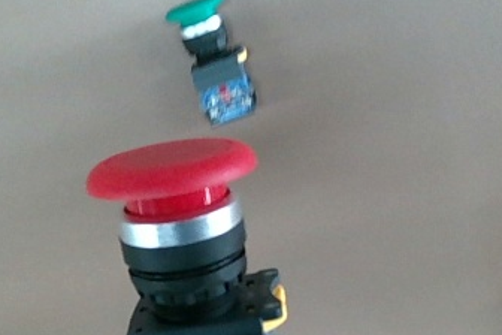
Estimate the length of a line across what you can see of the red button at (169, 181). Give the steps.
Real span ~ 3.7 cm
Endpoints: (91, 194), (255, 167)
Span in pixels = sqrt((255 - 91)**2 + (194 - 167)**2) = 166 px
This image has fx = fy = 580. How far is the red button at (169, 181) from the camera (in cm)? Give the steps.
Distance = focal length * real span / span in pixels = 580 * 3.7 / 166 = 12.9 cm
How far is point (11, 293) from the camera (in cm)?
46.0
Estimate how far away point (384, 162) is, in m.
0.42
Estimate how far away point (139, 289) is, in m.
0.13
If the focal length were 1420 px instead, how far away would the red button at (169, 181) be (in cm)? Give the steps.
Distance = focal length * real span / span in pixels = 1420 * 3.7 / 166 = 31.7 cm
